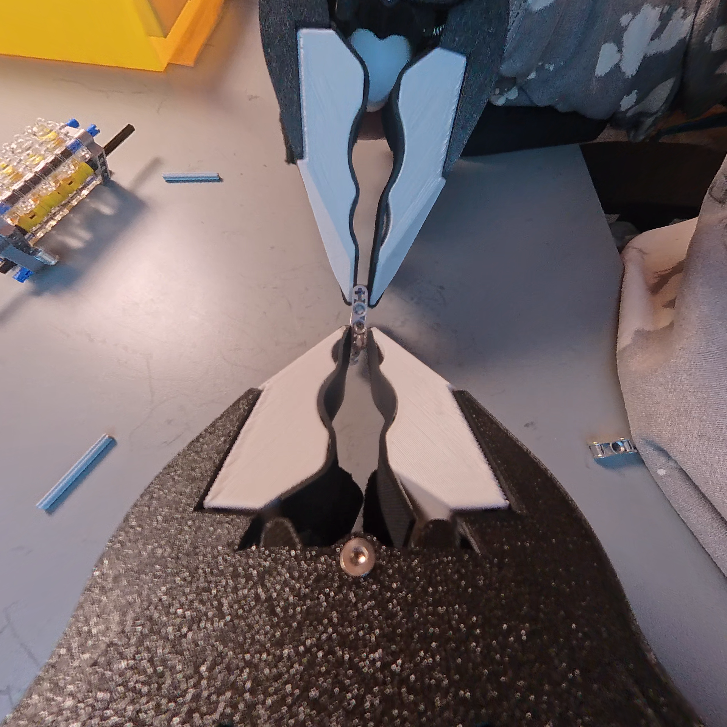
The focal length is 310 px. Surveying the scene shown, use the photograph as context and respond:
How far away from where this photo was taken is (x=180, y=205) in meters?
0.218

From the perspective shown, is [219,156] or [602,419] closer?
[602,419]

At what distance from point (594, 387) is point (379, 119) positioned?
198mm

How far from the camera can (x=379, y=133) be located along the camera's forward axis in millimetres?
179

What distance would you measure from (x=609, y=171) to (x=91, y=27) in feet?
1.539

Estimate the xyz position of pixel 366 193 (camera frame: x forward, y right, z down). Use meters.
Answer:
(0.231, 0.002, -0.129)

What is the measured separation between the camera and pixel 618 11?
184 mm

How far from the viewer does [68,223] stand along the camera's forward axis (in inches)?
8.15

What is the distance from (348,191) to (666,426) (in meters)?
0.185

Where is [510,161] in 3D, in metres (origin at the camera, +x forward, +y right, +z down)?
(0.251, 0.121, -0.166)

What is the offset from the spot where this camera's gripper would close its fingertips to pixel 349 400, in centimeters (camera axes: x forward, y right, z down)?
(2.0, -0.8, 3.5)

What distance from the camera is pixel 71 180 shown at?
0.195 metres

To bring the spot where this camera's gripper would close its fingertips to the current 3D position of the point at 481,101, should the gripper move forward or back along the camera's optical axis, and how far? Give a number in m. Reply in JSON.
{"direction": "back", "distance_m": 0.030}

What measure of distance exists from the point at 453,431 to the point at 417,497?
0.022m

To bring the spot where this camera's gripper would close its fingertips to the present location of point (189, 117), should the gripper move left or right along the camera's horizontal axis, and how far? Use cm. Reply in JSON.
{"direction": "left", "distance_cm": 14.4}

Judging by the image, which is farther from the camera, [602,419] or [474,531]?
[602,419]

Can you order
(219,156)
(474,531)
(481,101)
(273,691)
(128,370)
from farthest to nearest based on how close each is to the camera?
1. (219,156)
2. (128,370)
3. (481,101)
4. (474,531)
5. (273,691)

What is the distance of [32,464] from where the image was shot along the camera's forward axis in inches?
5.98

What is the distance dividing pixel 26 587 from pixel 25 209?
197 millimetres

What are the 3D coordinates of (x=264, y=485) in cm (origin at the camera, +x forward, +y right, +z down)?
(6.8, -2.2, 2.7)

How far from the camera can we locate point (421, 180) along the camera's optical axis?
0.131 metres

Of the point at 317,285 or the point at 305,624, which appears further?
the point at 317,285

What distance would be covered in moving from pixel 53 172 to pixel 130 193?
0.043 meters

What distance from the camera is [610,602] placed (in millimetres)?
50

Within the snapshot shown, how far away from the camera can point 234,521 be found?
61 mm

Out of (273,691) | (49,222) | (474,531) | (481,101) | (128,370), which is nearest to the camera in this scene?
(273,691)

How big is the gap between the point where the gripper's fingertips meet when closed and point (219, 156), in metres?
0.204
